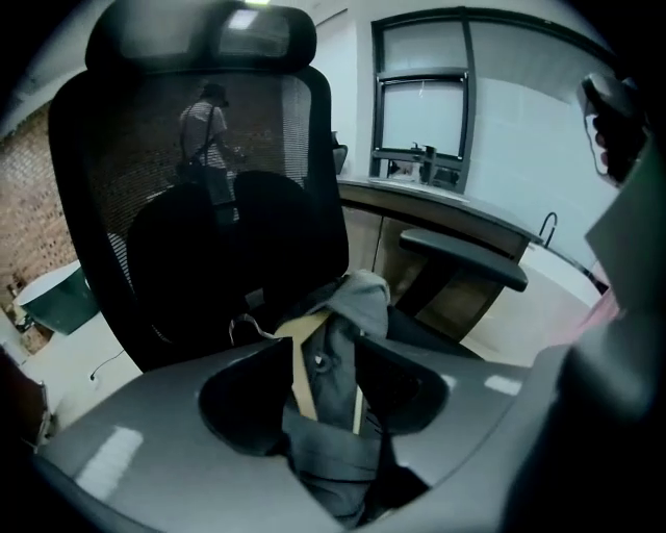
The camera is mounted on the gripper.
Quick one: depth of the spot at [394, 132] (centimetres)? 126.6 cm.
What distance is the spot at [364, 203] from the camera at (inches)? 18.8 in.
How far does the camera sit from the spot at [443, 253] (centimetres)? 22.2 cm.
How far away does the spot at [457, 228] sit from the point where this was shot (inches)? 12.1 in.
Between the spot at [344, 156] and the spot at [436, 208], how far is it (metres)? 1.393 m.
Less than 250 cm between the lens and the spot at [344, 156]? Yes.
